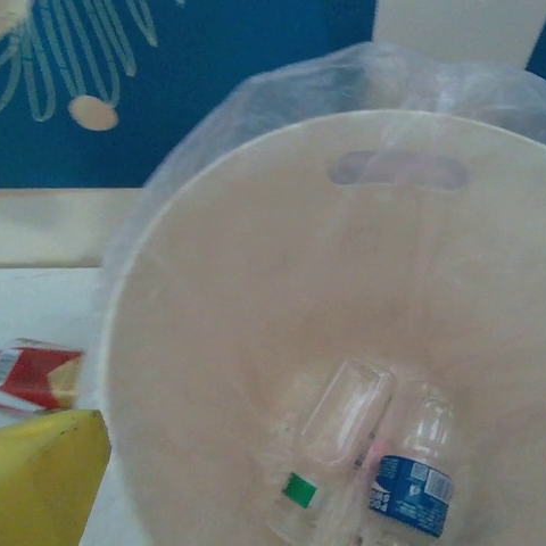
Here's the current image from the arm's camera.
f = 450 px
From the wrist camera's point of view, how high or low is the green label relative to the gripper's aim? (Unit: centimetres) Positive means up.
-25.9
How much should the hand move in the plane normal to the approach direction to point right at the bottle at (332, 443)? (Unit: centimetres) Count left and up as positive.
[-0.6, -25.6]
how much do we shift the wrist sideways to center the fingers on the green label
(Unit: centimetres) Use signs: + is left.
+2.4
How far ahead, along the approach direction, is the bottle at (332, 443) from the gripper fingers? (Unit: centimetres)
23.1
